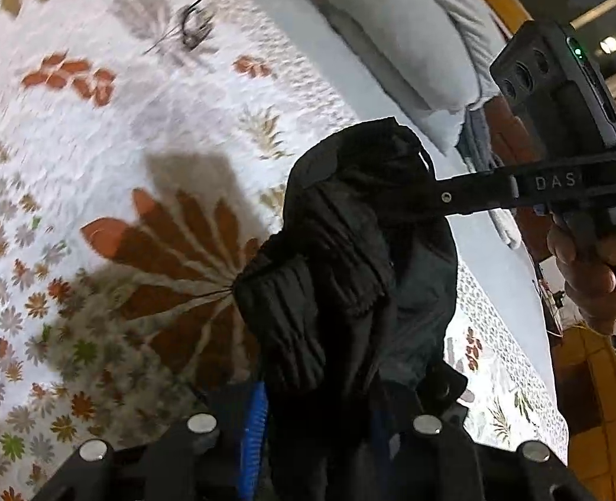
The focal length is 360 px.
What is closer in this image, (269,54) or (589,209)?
(589,209)

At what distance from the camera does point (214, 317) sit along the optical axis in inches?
9.30

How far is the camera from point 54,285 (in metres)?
0.159

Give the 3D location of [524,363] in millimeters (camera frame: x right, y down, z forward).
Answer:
(569, 290, 796)

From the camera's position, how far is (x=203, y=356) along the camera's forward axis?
214 mm

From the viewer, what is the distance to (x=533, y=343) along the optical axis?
0.990 metres

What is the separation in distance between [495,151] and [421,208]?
6.328 ft

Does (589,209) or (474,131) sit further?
(474,131)

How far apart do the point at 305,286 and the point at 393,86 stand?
3.661ft

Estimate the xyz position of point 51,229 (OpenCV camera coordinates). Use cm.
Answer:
(-14.6, -1.4, 16.9)

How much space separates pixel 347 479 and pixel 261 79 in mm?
506

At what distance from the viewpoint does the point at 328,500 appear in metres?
0.107

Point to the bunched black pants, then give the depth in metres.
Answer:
(347, 258), 0.123 metres

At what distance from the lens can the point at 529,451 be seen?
0.070 m

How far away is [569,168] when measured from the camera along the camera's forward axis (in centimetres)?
13.1

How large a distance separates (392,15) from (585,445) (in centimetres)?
231.9

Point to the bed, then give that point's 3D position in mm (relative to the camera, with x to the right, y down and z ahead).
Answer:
(16,129), at (-189, -81, 168)

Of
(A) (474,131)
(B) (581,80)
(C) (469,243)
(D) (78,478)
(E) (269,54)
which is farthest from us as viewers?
(A) (474,131)

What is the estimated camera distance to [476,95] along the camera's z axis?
0.997 meters
